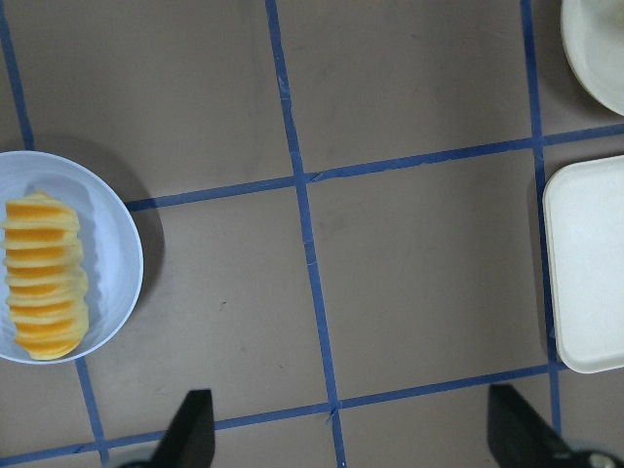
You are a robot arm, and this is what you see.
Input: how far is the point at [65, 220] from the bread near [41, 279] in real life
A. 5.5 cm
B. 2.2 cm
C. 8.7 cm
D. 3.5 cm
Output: A
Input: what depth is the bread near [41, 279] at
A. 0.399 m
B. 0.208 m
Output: A
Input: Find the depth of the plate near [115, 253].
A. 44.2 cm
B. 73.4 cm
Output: A
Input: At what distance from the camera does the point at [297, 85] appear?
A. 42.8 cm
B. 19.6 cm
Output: A
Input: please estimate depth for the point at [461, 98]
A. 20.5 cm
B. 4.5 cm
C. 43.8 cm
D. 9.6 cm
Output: C
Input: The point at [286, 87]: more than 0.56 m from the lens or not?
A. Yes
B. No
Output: B
